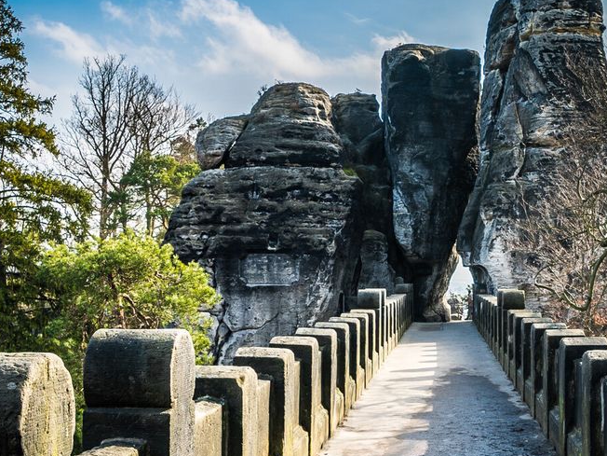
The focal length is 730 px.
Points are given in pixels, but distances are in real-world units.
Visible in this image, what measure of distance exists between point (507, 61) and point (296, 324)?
43.3 feet

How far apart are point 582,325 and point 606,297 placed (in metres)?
4.54

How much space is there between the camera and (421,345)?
17.7m

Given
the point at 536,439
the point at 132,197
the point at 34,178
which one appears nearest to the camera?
the point at 536,439

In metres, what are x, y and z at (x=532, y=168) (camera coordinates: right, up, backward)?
(7.89, 2.05, -24.52)

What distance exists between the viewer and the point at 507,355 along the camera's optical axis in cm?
1188

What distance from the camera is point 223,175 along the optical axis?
2598 centimetres

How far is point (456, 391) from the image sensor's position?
10.1 meters

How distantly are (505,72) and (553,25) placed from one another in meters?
3.29

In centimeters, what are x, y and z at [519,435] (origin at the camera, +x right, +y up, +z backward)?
(217, -209, -718)

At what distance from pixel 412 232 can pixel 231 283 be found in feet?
33.1

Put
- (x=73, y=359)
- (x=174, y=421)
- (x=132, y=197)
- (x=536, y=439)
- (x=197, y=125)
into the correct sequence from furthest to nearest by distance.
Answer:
(x=197, y=125), (x=132, y=197), (x=73, y=359), (x=536, y=439), (x=174, y=421)

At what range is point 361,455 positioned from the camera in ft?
22.2

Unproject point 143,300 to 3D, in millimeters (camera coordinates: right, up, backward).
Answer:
(-3301, -1522, -15920)

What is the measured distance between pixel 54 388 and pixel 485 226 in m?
24.5

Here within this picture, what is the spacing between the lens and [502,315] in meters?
13.4

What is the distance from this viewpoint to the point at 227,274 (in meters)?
25.2

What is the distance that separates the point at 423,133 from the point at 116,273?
19.2 meters

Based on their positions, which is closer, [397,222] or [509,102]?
[509,102]

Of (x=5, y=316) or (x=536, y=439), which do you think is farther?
(x=5, y=316)

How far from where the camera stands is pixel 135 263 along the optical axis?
1598cm

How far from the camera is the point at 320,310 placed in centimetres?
2490

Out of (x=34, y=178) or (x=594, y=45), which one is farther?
(x=594, y=45)
